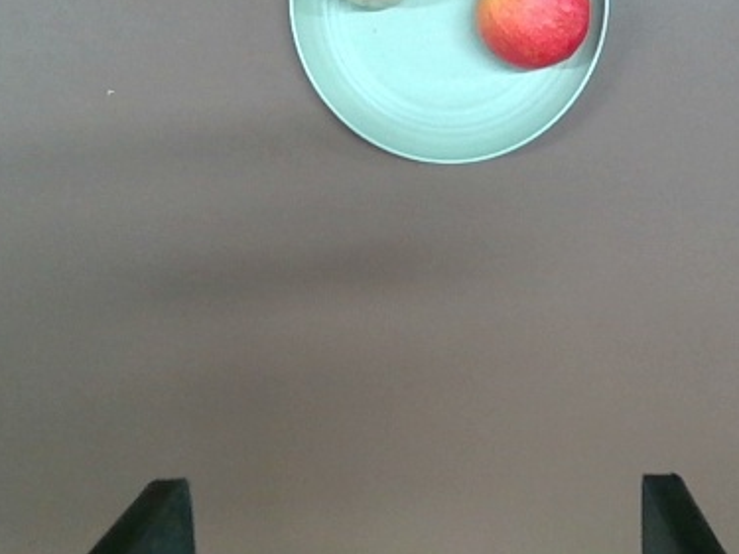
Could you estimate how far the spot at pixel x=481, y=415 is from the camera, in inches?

Roughly 25.2 in.

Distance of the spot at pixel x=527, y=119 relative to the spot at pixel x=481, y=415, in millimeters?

Roughly 250 mm.

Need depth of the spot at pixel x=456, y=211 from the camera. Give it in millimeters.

Roughly 590 mm.

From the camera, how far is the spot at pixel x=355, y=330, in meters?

Roughly 0.633 m.

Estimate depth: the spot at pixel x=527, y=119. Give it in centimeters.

Roughly 54.4 cm.

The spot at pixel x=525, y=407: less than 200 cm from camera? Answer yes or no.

Yes.

